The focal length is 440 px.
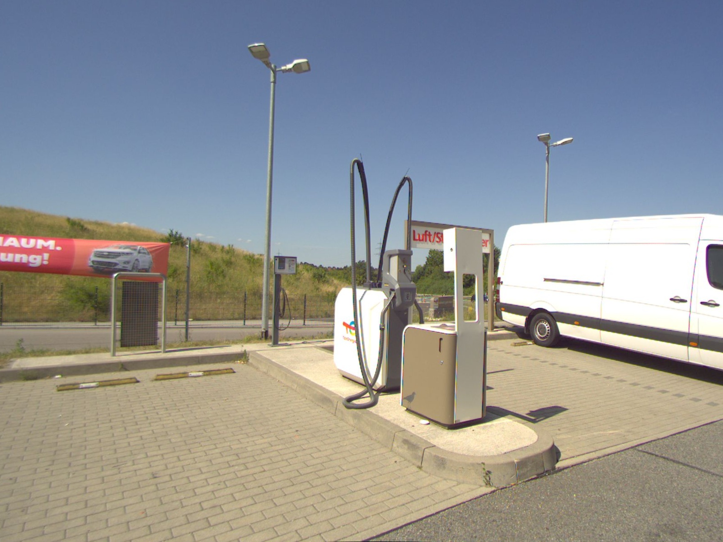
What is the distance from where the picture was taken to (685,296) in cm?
671

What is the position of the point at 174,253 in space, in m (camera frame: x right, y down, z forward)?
(-14.97, -1.39, 36.49)

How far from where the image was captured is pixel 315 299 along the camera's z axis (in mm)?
36696

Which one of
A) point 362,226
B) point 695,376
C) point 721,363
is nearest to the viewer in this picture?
point 362,226

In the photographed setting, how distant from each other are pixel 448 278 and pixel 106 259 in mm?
6543

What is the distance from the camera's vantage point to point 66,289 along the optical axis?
2342 centimetres

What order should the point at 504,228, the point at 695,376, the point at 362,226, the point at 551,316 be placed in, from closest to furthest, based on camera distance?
the point at 362,226 < the point at 695,376 < the point at 551,316 < the point at 504,228

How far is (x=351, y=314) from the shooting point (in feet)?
16.0

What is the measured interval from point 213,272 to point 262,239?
89.2ft

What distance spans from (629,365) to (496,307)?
133 inches

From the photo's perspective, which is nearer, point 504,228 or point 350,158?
point 350,158

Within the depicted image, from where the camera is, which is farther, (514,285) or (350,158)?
(514,285)

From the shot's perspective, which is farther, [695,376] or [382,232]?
[695,376]

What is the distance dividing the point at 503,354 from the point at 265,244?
4772 mm

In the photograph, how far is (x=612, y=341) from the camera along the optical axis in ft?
25.7

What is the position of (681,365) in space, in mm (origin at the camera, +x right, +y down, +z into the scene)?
(5554, 1579, 7460)

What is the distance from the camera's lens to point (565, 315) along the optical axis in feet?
28.5

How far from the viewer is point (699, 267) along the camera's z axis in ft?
21.5

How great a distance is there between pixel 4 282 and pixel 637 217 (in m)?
27.1

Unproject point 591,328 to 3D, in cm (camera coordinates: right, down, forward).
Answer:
(433, 103, 818)

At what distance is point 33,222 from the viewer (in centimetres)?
3329

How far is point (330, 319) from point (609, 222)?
581 centimetres

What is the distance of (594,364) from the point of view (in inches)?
294
